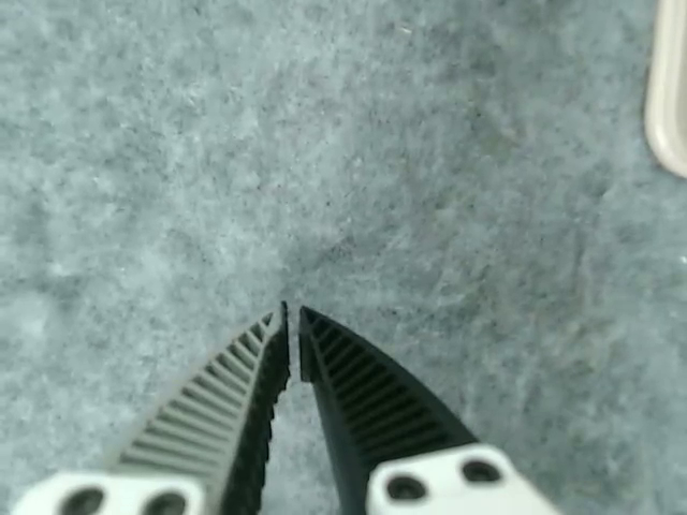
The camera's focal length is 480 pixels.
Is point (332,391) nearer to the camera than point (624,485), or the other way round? point (332,391)
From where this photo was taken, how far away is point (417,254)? about 12.8 cm
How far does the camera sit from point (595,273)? about 13.2 cm
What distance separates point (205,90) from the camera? about 12.0 cm
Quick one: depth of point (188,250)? about 12.5 cm
